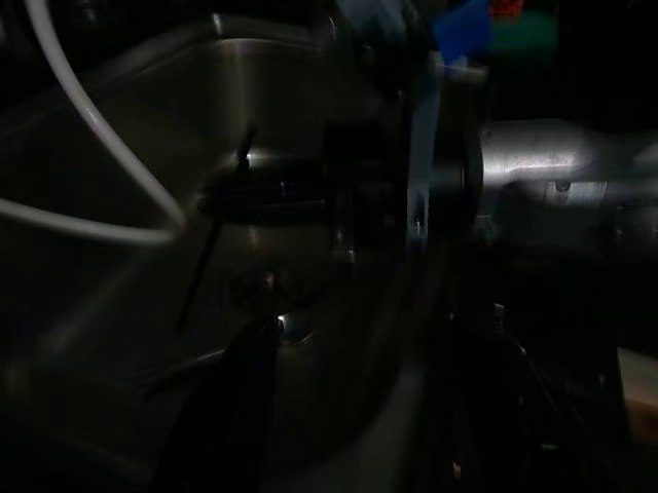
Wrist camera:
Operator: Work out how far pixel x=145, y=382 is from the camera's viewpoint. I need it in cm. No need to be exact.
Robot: 39 cm
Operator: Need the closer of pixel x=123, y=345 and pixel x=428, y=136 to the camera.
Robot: pixel x=428, y=136
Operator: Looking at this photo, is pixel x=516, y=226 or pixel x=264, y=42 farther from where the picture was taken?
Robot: pixel x=264, y=42
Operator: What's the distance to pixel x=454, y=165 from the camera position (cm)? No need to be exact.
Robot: 19 cm
